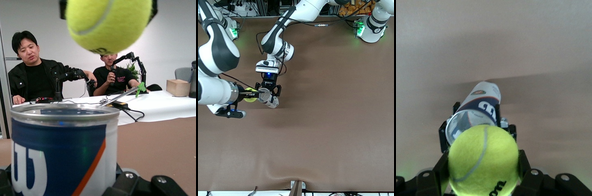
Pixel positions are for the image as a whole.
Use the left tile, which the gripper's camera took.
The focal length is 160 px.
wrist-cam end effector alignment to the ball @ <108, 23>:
Right by 3.7 centimeters; up by 13.3 centimeters
